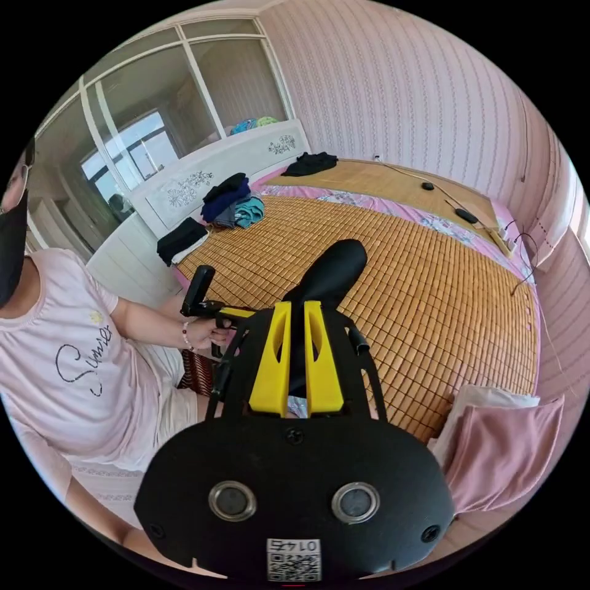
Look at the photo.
Where along the depth axis is the surface at (410, 379), counting from the camera in centimetres? 35.7cm.
i need the depth for the surface at (183, 177)
I need it in centimetres. 96.8cm.
Kindly provide the distance between the surface at (183, 177) and the surface at (312, 180). I need it in centimetres. 102.8cm.
Figure out whether the surface at (263, 302) or the surface at (378, 180) is nearer the camera. The surface at (263, 302).
More than 100cm between the camera and the surface at (434, 235)? No.
Let me know the depth of the surface at (312, 180). I need it in centimetres. 117.9cm.
